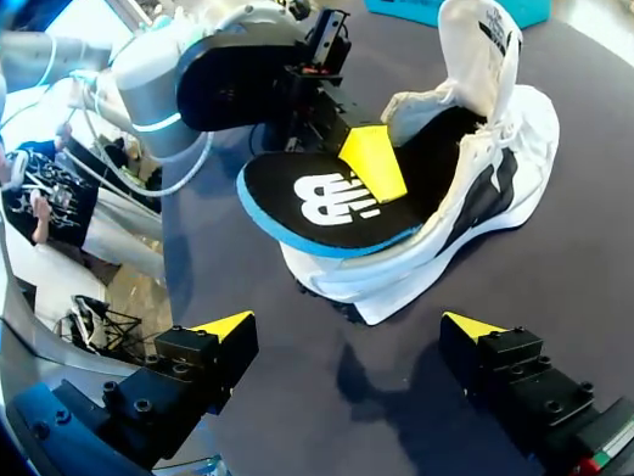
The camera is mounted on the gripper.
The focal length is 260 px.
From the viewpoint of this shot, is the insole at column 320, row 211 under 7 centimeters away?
no
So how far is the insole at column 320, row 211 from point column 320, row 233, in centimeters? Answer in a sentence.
The distance separating the insole at column 320, row 211 and point column 320, row 233 is roughly 1.1 centimeters.
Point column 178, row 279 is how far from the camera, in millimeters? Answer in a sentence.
From the viewpoint of this photo, point column 178, row 279 is 338 millimeters away.
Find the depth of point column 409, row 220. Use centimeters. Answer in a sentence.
The distance from the camera to point column 409, row 220 is 12.0 centimeters.
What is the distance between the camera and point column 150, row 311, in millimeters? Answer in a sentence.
The distance between the lens and point column 150, row 311 is 1621 millimeters.
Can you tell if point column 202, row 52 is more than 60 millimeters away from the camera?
yes
